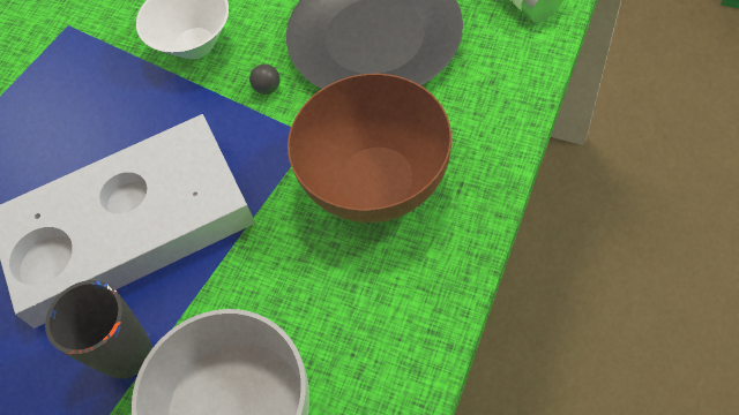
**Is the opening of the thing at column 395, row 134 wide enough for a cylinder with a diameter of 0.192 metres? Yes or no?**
No

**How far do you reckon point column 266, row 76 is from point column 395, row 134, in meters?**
0.137

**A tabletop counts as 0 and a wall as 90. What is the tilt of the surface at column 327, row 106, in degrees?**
76

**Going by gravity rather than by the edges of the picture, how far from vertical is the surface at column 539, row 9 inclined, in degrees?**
1

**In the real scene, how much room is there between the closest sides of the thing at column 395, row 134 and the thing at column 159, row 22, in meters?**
0.140

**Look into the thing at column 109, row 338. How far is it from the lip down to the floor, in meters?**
0.077

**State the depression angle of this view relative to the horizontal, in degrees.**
60

